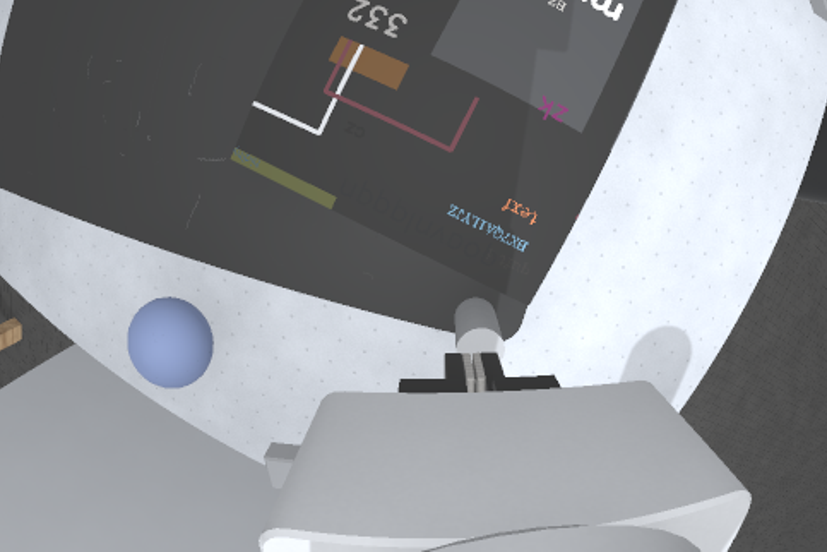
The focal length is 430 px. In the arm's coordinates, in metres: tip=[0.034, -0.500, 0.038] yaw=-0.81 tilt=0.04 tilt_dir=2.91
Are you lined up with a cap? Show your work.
Cap: pixel (478, 328)
Where the gripper would land: (467, 341)
Error right in the picture ≈ 0.004 m
Error up in the picture ≈ 0.004 m
Picture right, in the arm's axes = (cos(yaw), sin(yaw)) = (cos(-0.81), sin(-0.81)) = (0.689, -0.724)
Picture up, in the arm's axes = (-sin(yaw), cos(yaw)) = (0.724, 0.689)
Move = error right × picture right + error up × picture up = 0.004 × (0.689, -0.724) + 0.004 × (0.724, 0.689) = (0.006, 0.000) m
Goal = tip + move = (0.034, -0.500) + (0.006, 0.000) = (0.040, -0.500) m
Distance to move = √(0.006² + 0.000²) = 0.006 m
Lined up (within 0.02 m)? 0.006 < 0.02, so yes
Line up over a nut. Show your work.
Nut: pixel (821, 4)
Where the gripper would land: (467, 341)
Error right in the picture ≈ 0.184 m
Error up in the picture ≈ 0.150 m
Picture right, in the arm's axes = (cos(yaw), sin(yaw)) = (cos(-0.81), sin(-0.81)) = (0.689, -0.724)
Picture up, in the arm's axes = (-sin(yaw), cos(yaw)) = (0.724, 0.689)
Move = error right × picture right + error up × picture up = 0.184 × (0.689, -0.724) + 0.150 × (0.724, 0.689) = (0.235, -0.030) m
Goal = tip + move = (0.034, -0.500) + (0.235, -0.030) = (0.269, -0.530) m
Distance to move = √(0.235² + (-0.030)²) = 0.237 m
Already lined up (within 0.02 m)? 0.237 ≥ 0.02, so no
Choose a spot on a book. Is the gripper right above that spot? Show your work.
Book: pixel (466, 88)
Where the gripper would land: (467, 341)
Error right in the picture ≈ 0.001 m
Error up in the picture ≈ 0.083 m
Picture right, in the arm's axes = (cos(yaw), sin(yaw)) = (cos(-0.81), sin(-0.81)) = (0.689, -0.724)
Picture up, in the arm's axes = (-sin(yaw), cos(yaw)) = (0.724, 0.689)
Move = error right × picture right + error up × picture up = 0.001 × (0.689, -0.724) + 0.083 × (0.724, 0.689) = (0.061, 0.056) m
Goal = tip + move = (0.034, -0.500) + (0.061, 0.056) = (0.095, -0.444) m
Distance to move = √(0.061² + 0.056²) = 0.083 m
Lined up (within 0.02 m)? 0.083 ≥ 0.02, so no
